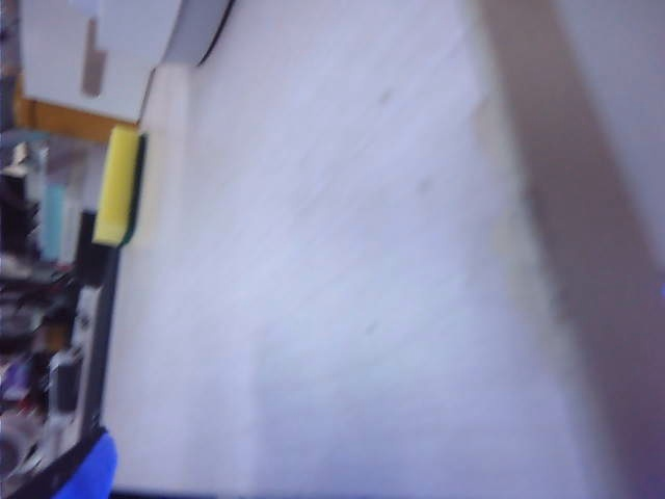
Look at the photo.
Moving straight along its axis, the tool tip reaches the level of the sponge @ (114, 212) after 13.1 inches.
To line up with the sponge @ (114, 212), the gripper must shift left.
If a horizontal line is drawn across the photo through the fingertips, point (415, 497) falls below it.
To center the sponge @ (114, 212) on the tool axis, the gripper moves 8.3 inches to the left and 4.9 inches down.
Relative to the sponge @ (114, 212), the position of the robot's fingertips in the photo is lower.
